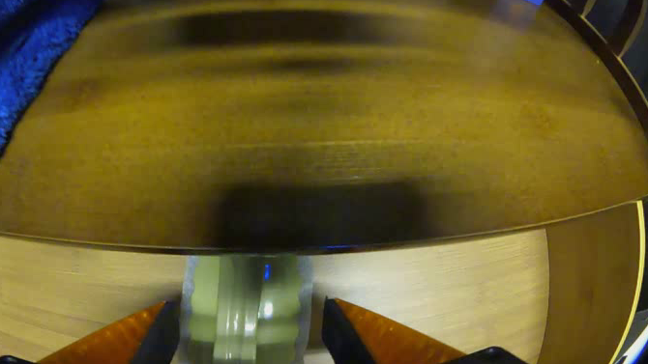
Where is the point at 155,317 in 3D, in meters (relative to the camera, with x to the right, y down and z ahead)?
(-0.070, 0.069, 0.112)

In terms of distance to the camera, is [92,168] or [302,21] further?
[302,21]

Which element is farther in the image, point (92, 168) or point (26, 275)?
point (26, 275)

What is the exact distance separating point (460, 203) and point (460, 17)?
4.35 inches

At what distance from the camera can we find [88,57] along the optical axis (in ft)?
0.311

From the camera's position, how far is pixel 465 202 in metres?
0.087

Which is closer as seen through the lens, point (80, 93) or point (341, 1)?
point (80, 93)

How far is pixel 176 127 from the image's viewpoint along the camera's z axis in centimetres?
8.6

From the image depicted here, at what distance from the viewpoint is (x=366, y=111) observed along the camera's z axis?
95 mm

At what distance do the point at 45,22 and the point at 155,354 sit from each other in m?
0.168

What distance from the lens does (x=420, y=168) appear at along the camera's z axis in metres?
0.089

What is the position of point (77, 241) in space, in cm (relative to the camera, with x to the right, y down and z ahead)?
(-6.8, 2.0, 6.8)

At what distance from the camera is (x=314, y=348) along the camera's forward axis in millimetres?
171

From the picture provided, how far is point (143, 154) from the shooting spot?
0.268ft

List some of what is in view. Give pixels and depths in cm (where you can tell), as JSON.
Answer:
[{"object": "clear glass cup", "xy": [244, 331]}, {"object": "drawer", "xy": [455, 283], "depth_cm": 20.0}, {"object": "wooden countertop", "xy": [319, 109], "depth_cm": 9.4}]

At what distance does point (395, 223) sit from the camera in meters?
0.082

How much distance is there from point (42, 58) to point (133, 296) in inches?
6.88

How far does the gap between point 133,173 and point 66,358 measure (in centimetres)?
7.9
